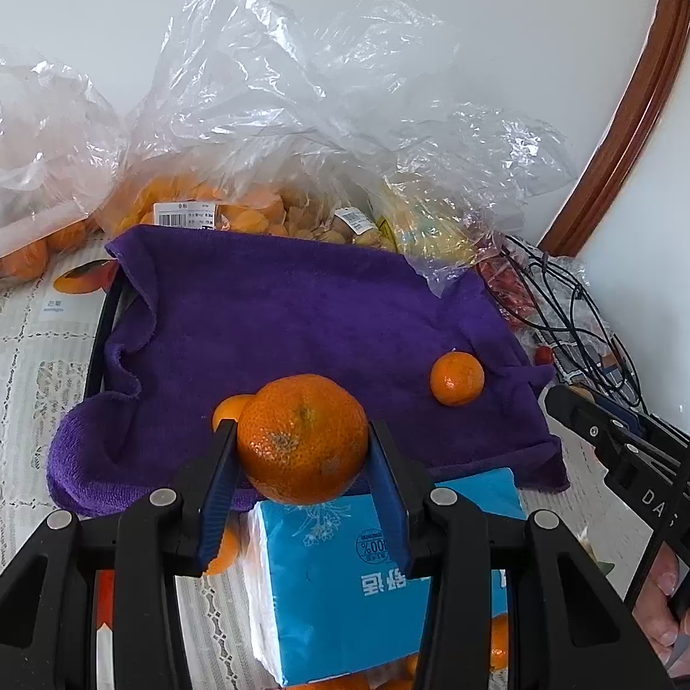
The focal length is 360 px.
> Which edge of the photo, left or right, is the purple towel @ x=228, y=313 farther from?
Right
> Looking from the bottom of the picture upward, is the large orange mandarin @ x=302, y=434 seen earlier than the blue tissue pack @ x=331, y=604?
No
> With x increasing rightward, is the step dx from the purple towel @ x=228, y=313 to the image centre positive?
Yes
